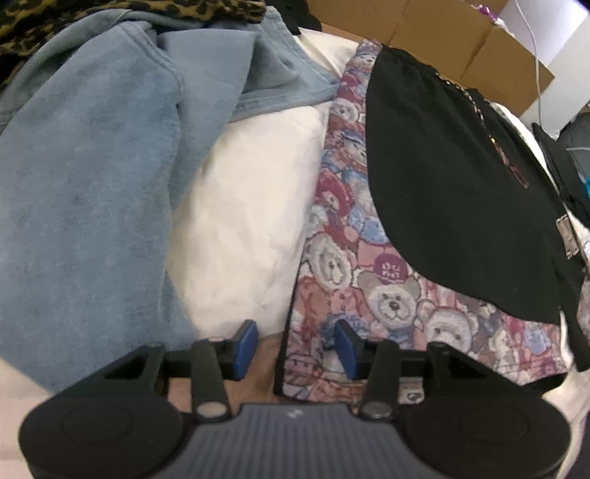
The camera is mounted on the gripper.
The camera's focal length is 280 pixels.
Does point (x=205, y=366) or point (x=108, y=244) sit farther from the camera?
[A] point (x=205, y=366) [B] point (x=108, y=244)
[B]
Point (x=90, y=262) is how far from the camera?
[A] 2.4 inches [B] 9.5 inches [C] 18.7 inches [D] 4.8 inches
[D]
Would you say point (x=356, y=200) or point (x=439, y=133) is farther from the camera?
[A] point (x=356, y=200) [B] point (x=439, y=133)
[B]
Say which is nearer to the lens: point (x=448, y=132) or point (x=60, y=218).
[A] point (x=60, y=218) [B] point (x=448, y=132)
[A]
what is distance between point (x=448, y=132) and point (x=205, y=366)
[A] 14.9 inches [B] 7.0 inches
[A]
